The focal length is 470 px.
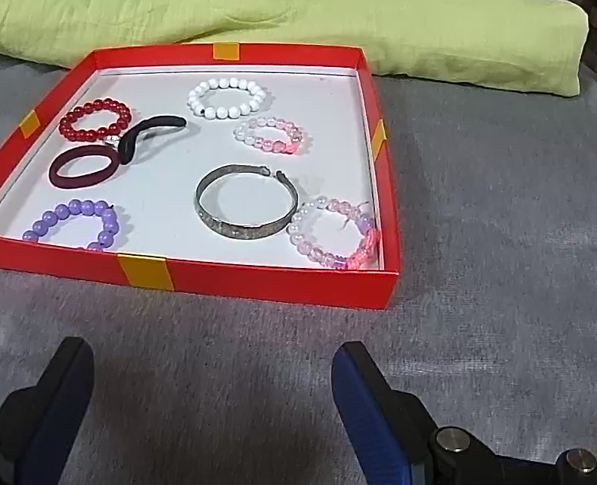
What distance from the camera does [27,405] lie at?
78 millimetres

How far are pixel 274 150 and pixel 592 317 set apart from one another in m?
0.246

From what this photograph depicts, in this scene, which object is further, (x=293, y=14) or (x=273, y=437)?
(x=293, y=14)

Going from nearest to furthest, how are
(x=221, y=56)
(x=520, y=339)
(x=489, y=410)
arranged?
(x=489, y=410) → (x=520, y=339) → (x=221, y=56)

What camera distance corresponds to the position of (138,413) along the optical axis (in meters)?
0.194

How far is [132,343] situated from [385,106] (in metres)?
0.291

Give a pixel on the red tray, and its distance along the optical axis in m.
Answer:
[179, 277], 0.233 m

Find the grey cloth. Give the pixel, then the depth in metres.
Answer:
[544, 334], 0.240 metres

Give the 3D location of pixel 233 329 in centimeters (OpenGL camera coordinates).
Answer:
(-3.2, -4.4, -23.0)

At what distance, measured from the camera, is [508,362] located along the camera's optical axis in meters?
0.225

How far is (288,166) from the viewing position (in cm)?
31.9

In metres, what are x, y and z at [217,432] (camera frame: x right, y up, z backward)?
(-0.033, -0.084, -0.192)

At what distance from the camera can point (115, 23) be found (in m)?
0.405

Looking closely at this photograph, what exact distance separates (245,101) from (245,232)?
0.160m

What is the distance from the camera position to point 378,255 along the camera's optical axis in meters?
0.267

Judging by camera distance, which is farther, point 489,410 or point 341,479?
point 489,410

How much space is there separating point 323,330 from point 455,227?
121 millimetres

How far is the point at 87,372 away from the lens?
0.104 meters

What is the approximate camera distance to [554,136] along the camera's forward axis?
0.396 meters
